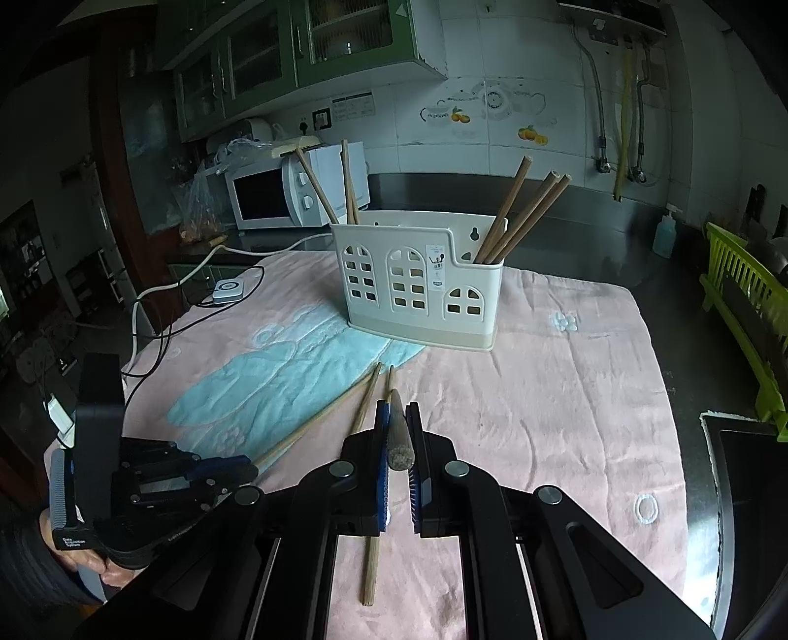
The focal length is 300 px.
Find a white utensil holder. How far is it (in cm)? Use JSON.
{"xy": [411, 278], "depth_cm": 32.1}
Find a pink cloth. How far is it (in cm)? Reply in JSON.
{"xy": [570, 409], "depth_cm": 25.7}
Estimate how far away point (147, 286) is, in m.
0.999
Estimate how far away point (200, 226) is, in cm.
102.9
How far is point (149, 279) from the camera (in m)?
1.000
